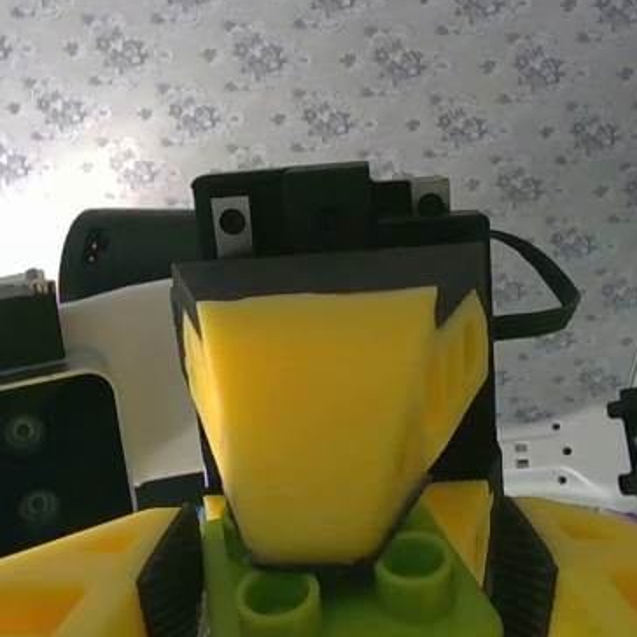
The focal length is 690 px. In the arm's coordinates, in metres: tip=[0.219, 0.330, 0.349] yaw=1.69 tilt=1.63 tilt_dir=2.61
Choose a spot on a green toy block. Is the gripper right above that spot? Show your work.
Green toy block: at (403, 623)
Spot straight below the gripper: (412, 538)
Error right in the picture ≈ -0.007 m
Error up in the picture ≈ -0.017 m
Picture right, in the arm's axes = (cos(yaw), sin(yaw)) = (cos(1.69), sin(1.69)) = (-0.119, 0.993)
Picture up, in the arm's axes = (-sin(yaw), cos(yaw)) = (-0.993, -0.119)
Move = error right × picture right + error up × picture up = -0.007 × (-0.119, 0.993) + (-0.017) × (-0.993, -0.119) = (0.018, -0.005) m
New position = tip + move = (0.219, 0.330) + (0.018, -0.005) = (0.237, 0.325) m
Distance to move = √(0.018² + (-0.005)²) = 0.019 m
Lined up (within 0.02 m)? 0.019 < 0.02, so yes
